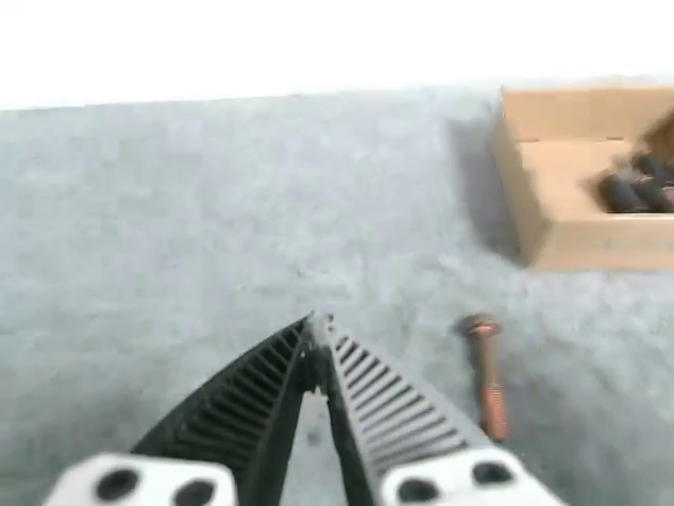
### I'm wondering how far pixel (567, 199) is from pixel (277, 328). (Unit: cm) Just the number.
23.8

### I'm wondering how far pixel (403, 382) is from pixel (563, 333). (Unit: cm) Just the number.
23.1

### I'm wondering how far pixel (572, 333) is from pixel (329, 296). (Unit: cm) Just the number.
15.2

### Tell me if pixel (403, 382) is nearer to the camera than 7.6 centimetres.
No

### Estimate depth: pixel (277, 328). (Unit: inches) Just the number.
11.8

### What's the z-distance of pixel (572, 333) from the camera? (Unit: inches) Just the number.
11.5

